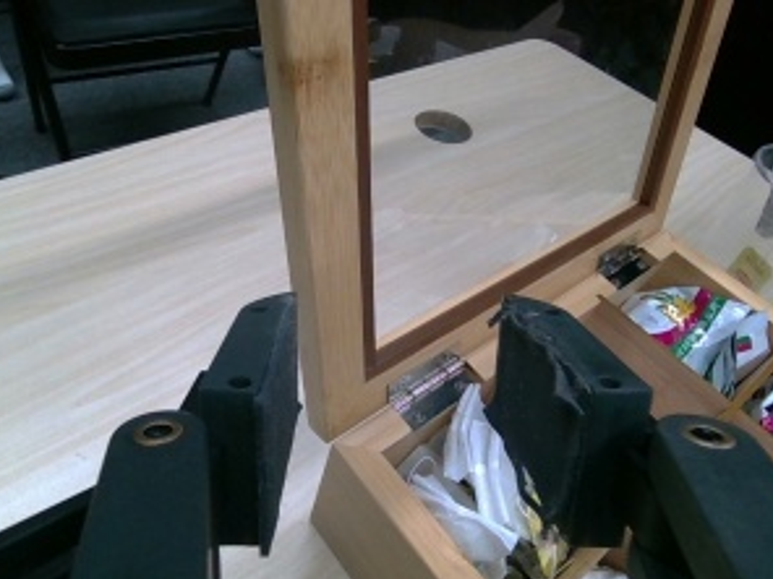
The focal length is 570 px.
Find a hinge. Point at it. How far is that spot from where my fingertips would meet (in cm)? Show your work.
Where the fingertips would meet: pixel (400, 350), depth ≈ 11.4 cm
Hinge: pixel (426, 389), depth ≈ 21.3 cm
Forward = object depth - fingertip depth = 21.3 - 11.4 = 9.9 cm
Right of the fingertips ≈ 1.8 cm
Down from the fingertips ≈ 2.1 cm
Straight-line distance = √(forward² + right² + down²) = √(9.9² + 1.8² + 2.1²) = 10.3 cm
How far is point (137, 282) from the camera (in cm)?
31.9
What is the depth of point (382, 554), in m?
0.20
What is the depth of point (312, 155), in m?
0.14
